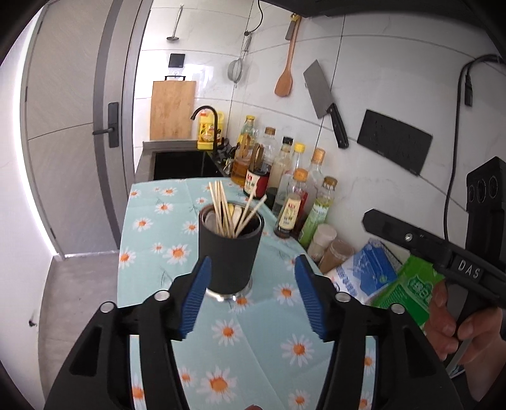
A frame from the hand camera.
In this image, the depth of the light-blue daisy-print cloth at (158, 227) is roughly 49.4 cm.
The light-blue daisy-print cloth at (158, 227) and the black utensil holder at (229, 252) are 30.7 cm apart.
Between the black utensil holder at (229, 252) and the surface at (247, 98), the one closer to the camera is the black utensil holder at (229, 252).
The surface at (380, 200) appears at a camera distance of 36.8 cm.
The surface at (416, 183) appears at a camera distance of 28.3 cm.
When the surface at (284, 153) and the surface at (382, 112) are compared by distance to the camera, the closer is the surface at (382, 112).
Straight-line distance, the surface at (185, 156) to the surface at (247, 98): 49.6 cm.
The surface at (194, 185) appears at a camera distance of 72.7 cm.
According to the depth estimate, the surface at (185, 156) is 108.6 cm from the camera.
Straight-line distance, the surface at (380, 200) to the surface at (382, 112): 19.9 cm.
